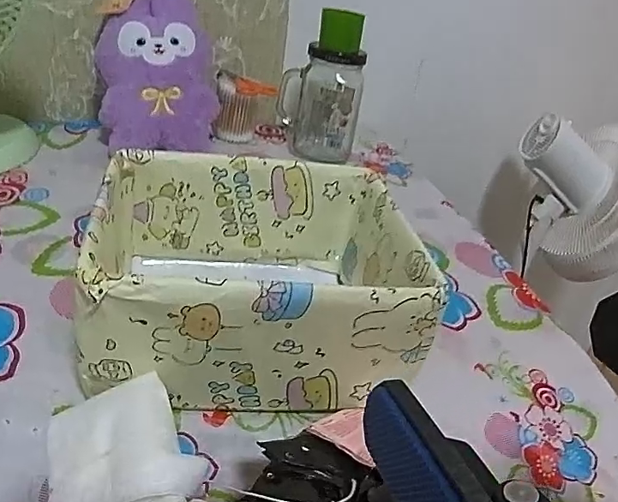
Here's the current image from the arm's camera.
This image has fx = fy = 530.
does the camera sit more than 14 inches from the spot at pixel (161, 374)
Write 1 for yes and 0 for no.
0
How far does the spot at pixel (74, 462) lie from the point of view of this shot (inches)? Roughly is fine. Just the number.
9
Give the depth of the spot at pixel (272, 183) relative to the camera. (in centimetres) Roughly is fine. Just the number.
38
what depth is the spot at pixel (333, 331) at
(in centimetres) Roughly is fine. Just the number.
27
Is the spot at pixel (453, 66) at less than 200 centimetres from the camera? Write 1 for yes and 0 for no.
1
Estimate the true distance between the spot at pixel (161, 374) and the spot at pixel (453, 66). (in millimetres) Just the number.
723
